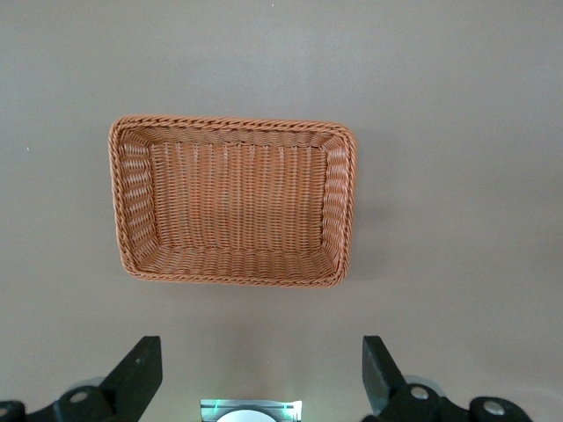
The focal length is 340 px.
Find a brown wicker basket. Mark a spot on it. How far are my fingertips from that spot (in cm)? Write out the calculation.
Where the fingertips would meet: at (262, 343), depth ~ 16.4 cm
Brown wicker basket: at (225, 200), depth ~ 55.2 cm
Forward = object depth - fingertip depth = 55.2 - 16.4 = 38.8 cm
Right of the fingertips ~ -8.4 cm
Down from the fingertips ~ -8.6 cm
Straight-line distance = sqrt(forward**2 + right**2 + down**2) = sqrt(38.8**2 + (-8.4)**2 + (-8.6)**2) = 40.6 cm
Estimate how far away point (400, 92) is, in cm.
51.1
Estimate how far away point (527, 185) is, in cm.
54.3
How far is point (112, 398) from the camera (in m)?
0.112
